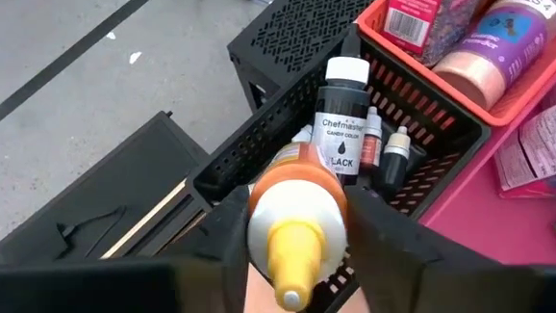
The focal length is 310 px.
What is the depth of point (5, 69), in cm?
134.6
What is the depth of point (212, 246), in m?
0.065
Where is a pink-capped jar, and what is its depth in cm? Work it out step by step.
Position in the image: (498, 38)
Endpoints: (486, 11), (535, 56)
Size in pixels = √((535 - 486)² + (56 - 11)²) = 67 px
Physical size ≈ 4.5 cm
Distance = focal length × physical size / size in pixels = 310 × 4.5 / 67 = 20.8 cm
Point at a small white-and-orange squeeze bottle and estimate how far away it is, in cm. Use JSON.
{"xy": [290, 219], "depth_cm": 8.1}
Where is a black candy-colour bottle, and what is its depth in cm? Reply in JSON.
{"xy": [342, 131], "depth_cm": 19.3}
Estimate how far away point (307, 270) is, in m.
0.069
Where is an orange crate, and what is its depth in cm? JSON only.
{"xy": [433, 78], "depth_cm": 19.2}
